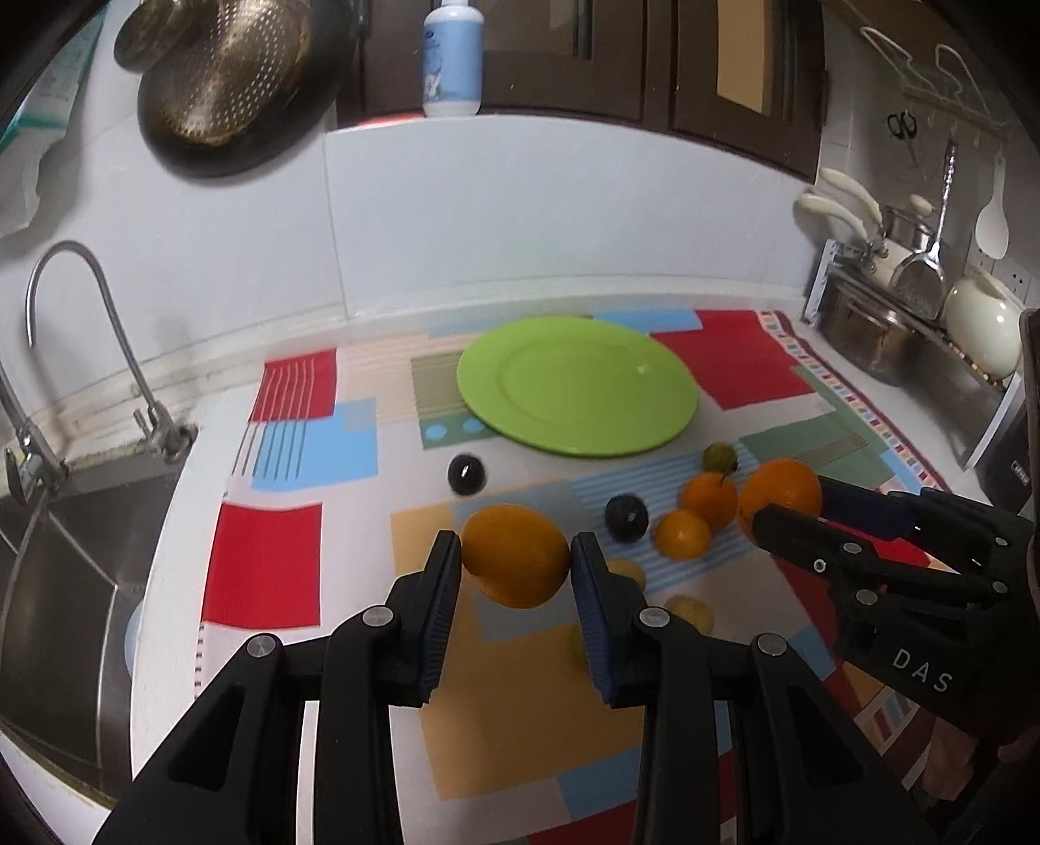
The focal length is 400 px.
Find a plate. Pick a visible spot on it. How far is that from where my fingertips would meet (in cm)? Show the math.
Where the fingertips would meet: pixel (514, 545), depth ≈ 13.1 cm
Plate: pixel (577, 387), depth ≈ 35.6 cm
Forward = object depth - fingertip depth = 35.6 - 13.1 = 22.5 cm
Right of the fingertips ≈ 5.6 cm
Down from the fingertips ≈ -8.3 cm
Total distance = sqrt(forward^2 + right^2 + down^2) = sqrt(22.5^2 + 5.6^2 + (-8.3)^2) = 24.6 cm
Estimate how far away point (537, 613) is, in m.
0.20
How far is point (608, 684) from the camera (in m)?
0.07
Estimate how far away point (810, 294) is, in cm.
50.5
